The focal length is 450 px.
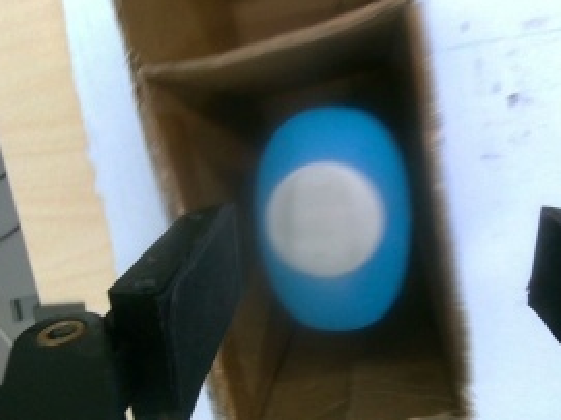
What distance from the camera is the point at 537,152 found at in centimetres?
28.6

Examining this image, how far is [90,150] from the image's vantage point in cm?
36.7

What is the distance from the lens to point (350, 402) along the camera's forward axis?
18.7 cm

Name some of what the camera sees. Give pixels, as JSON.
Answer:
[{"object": "blue bottle", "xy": [334, 220]}]

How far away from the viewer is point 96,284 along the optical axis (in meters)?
0.390

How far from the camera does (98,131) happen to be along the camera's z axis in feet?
1.181

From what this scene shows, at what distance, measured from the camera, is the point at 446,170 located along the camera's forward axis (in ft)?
0.986

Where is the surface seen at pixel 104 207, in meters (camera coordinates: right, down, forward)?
(-0.136, -0.002, 0.375)

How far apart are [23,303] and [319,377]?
3.924 feet

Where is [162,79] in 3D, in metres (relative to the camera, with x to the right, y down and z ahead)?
(-0.041, -0.047, 0.167)

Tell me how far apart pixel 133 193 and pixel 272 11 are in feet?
0.560

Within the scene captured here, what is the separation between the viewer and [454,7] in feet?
0.930

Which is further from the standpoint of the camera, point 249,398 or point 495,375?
point 495,375

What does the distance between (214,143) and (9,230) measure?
1156mm

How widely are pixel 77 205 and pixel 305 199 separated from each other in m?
0.296

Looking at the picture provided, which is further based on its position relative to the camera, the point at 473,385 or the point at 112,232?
the point at 112,232

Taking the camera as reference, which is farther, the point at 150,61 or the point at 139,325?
the point at 150,61

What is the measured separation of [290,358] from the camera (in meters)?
0.237
